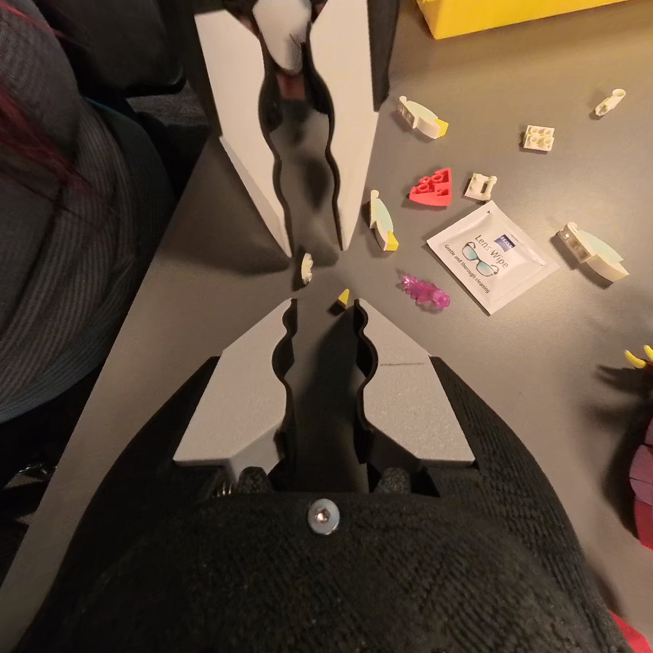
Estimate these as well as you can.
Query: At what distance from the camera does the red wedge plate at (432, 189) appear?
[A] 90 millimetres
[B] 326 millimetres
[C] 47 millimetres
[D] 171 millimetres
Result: D
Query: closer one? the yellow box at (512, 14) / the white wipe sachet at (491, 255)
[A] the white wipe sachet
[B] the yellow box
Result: A
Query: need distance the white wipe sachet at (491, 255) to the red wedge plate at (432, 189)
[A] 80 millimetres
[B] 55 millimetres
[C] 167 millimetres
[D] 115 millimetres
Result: B
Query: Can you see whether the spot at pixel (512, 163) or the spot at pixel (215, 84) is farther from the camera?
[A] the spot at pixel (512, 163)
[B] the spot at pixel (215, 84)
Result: A
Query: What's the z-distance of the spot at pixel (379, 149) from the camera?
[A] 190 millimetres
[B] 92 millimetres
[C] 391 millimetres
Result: A
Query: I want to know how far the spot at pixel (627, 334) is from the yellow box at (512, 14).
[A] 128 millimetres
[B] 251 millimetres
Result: B
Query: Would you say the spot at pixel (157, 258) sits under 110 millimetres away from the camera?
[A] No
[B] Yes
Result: A
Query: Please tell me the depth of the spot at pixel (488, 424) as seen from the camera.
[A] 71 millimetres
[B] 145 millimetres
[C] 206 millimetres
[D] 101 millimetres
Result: A
